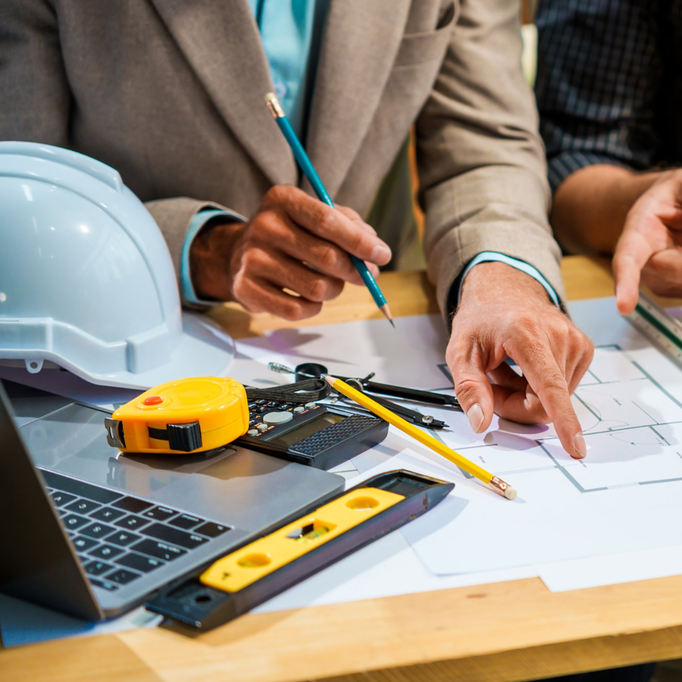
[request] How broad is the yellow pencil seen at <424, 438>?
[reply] 6 millimetres
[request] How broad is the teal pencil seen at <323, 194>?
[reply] 8 millimetres
